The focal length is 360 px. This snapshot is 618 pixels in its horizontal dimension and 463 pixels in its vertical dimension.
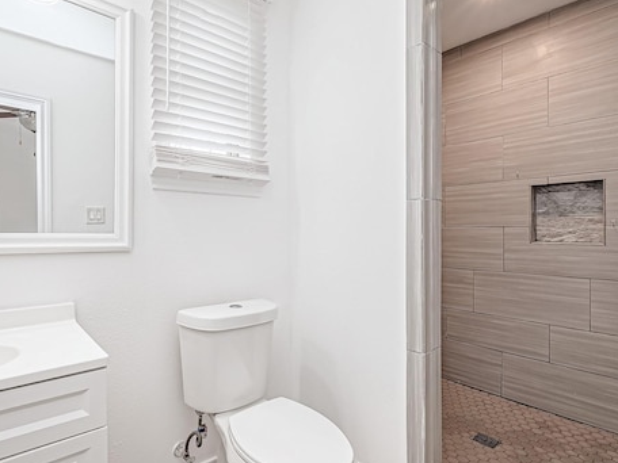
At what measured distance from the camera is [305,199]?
6.31ft

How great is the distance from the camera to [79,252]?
4.15ft

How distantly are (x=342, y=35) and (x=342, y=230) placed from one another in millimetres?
918

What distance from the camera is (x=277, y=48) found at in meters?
1.96

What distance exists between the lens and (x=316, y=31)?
188 centimetres

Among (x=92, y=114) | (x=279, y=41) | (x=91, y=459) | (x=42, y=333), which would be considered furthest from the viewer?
(x=279, y=41)

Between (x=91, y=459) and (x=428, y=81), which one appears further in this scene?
(x=428, y=81)

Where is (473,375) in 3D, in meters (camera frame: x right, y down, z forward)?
(1.12, 1.00, 2.61)

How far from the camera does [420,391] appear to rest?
4.72 ft

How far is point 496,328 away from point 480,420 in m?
0.59

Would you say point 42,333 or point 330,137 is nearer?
point 42,333

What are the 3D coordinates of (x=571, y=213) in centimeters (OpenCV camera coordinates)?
(149, -10, 226)

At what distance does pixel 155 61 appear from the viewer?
4.81 ft

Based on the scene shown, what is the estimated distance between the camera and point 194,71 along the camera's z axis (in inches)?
62.8

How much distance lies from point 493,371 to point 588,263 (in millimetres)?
882

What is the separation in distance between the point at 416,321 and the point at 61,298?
1329 mm

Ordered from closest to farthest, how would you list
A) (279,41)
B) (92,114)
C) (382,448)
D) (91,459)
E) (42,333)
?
(91,459)
(42,333)
(92,114)
(382,448)
(279,41)

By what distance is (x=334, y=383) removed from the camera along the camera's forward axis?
1.76 meters

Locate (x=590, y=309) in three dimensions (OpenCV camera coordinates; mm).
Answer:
(1532, 432, 2162)

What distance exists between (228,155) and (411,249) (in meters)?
0.93

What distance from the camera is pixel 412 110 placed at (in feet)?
4.84

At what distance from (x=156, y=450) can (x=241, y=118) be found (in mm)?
1541
